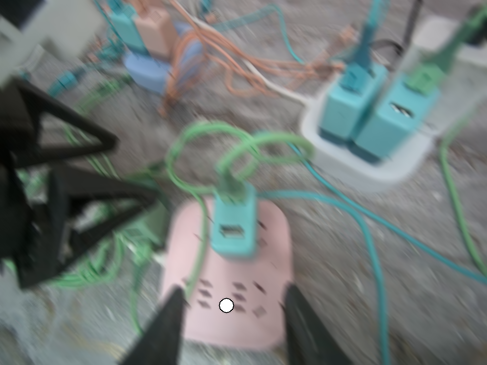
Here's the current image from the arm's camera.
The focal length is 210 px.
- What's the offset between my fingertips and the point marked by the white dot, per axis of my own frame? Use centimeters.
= left: 0.1, then down: 5.1, then forward: 3.0
